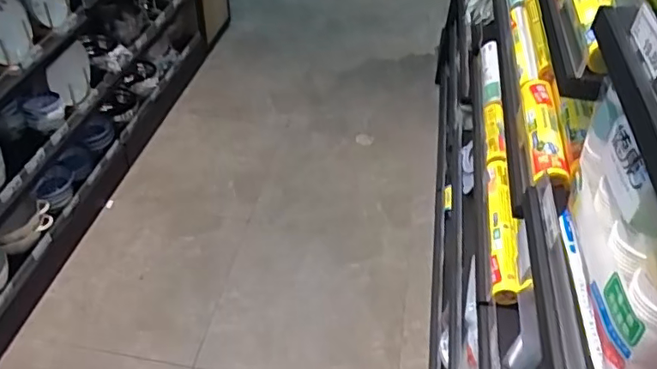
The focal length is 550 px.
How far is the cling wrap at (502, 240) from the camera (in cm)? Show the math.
Edge pixels: (500, 160), (506, 304)
True size ≈ 29.3 cm
Apparent size = sqrt((506 - 500)^2 + (304 - 160)^2) = 144 px
Depth = focal length * true size / apparent size = 550 * 29.3 / 144 = 111.9 cm
